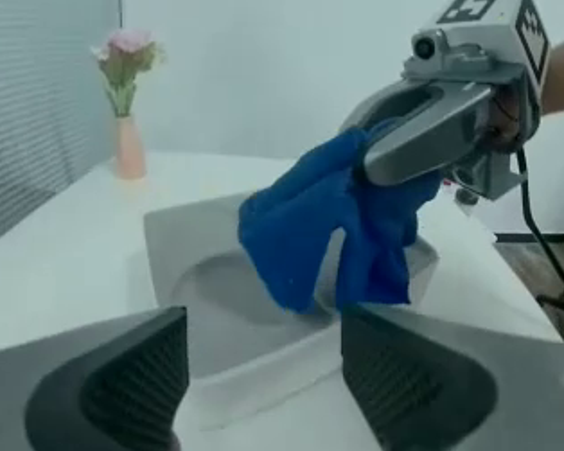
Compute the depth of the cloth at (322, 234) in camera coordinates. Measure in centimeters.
14.8

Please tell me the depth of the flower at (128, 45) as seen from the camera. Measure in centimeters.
38.6

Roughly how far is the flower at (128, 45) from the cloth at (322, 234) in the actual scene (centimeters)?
51.1

